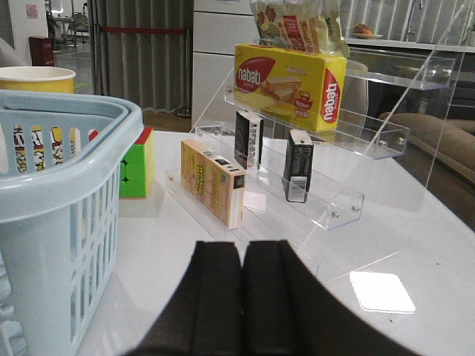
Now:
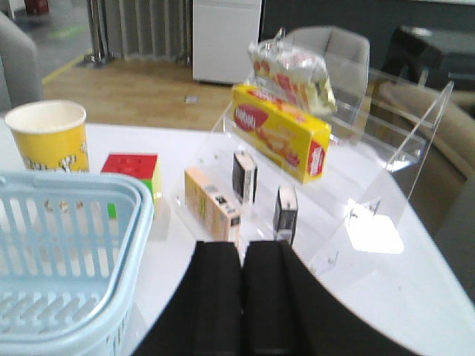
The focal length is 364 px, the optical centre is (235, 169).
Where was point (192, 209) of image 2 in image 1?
[189, 187]
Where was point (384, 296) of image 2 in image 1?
[419, 268]
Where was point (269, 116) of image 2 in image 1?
[275, 61]
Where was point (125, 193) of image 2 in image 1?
[108, 115]
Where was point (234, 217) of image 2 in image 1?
[238, 175]
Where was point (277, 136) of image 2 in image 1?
[285, 82]
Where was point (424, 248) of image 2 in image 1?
[456, 227]
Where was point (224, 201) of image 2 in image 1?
[226, 163]
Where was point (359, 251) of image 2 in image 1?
[382, 229]
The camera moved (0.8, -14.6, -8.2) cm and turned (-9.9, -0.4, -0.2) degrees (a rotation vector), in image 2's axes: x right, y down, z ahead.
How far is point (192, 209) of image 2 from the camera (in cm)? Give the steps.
Same point in image 1: (189, 187)
Lens distortion: small
With the camera's turn undone = (189, 187) rotated by (9.9, 0.4, 0.2) degrees = (191, 124)
Parallax in y = 124 - 209 = -85 px
Pixels from centre = 124 - 169 = -45 px
Depth = (focal length * move down - pixels from centre * move ahead) / parallax = (364 * (-14.6) - (-45) * (-8.2)) / (-85) = (-5314.4 - 369) / (-85) = -5683.4 / (-85) = 66.9 cm
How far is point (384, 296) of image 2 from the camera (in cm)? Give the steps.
Same point in image 1: (419, 268)
Lens distortion: small
With the camera's turn undone = (419, 268) rotated by (9.9, 0.4, 0.2) degrees = (416, 204)
Parallax in y = 204 - 296 = -92 px
Pixels from centre = 204 - 169 = 35 px
Depth = (focal length * move down - pixels from centre * move ahead) / parallax = (364 * (-14.6) - 35 * (-8.2)) / (-92) = (-5314.4 - (-287)) / (-92) = -5027.4 / (-92) = 54.6 cm
